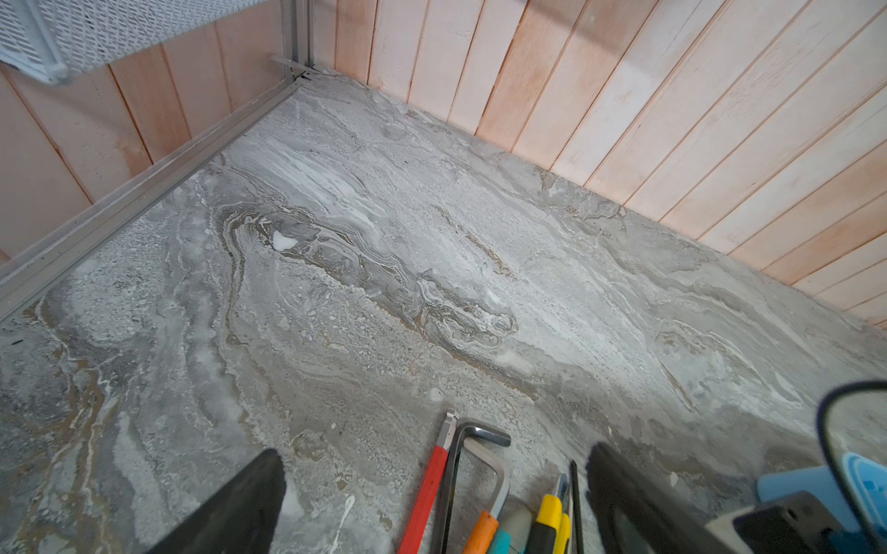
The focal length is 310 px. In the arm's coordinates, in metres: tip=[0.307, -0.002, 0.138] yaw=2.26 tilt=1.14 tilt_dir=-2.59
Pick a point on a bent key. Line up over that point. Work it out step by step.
Bent key: pixel (479, 432)
Where the gripper would land: (373, 504)
Gap right in the image ≈ 0.074 m
Gap up in the image ≈ 0.043 m
Image right, in the arm's axes = (cos(yaw), sin(yaw)) = (cos(2.26), sin(2.26)) = (-0.636, 0.772)
Image up, in the arm's axes = (-sin(yaw), cos(yaw)) = (-0.772, -0.636)
Move = gap right × image right + gap up × image up = 0.074 × (-0.636, 0.772) + 0.043 × (-0.772, -0.636) = (-0.080, 0.030) m
Goal = tip + move = (0.307, -0.002) + (-0.080, 0.030) = (0.227, 0.028) m
Distance to move = √((-0.080)² + 0.030²) = 0.085 m
Lined up to begin with (within 0.02 m)? 0.085 ≥ 0.02, so no
